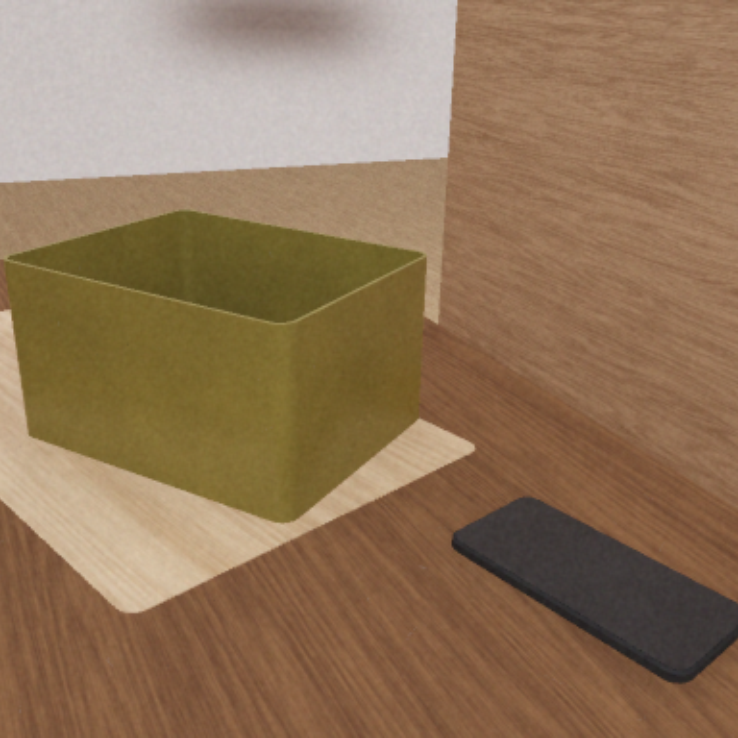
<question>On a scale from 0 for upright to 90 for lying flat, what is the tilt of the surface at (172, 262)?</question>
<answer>About 0 deg</answer>
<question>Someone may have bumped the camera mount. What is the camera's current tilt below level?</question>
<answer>About 23 deg</answer>
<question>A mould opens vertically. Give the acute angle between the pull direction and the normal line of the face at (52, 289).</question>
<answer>About 90 deg</answer>
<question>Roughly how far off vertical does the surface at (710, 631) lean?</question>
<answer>About 90 deg</answer>
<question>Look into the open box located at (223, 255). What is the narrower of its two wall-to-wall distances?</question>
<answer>About 0.178 m</answer>
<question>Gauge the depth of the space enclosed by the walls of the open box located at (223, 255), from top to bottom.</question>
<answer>About 0.126 m</answer>
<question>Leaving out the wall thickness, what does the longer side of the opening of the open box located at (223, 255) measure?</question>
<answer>About 0.225 m</answer>
